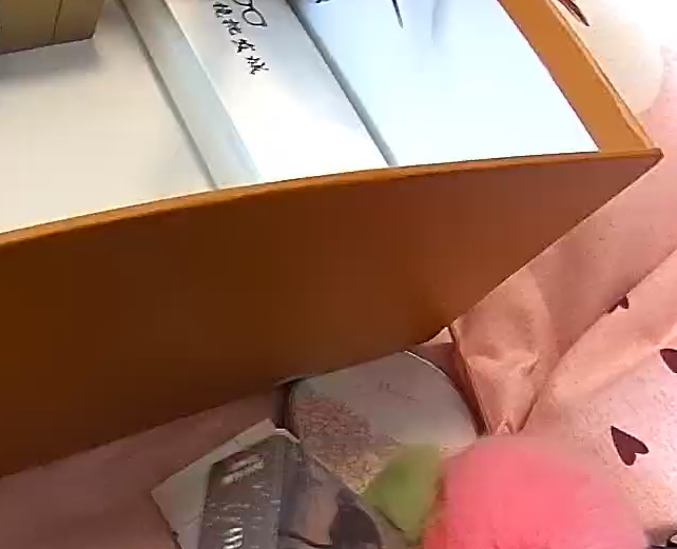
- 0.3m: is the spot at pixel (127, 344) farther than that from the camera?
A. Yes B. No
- B
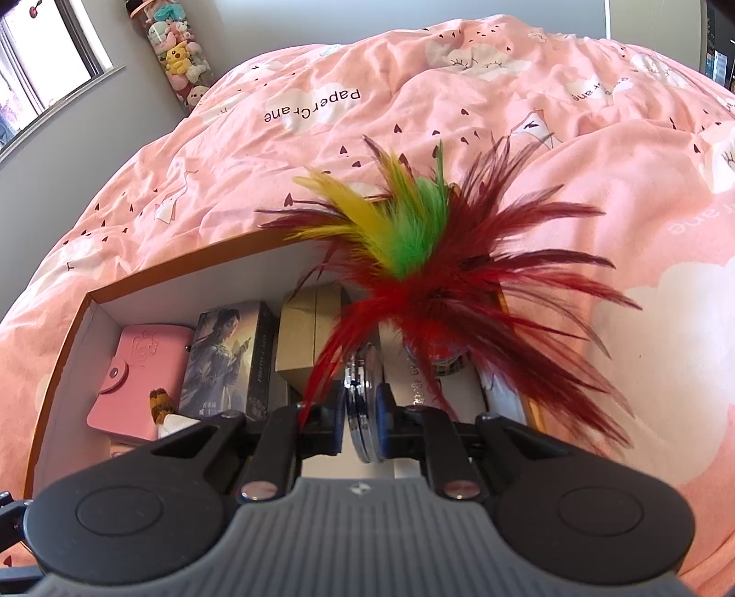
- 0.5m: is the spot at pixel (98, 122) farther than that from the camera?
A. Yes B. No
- A
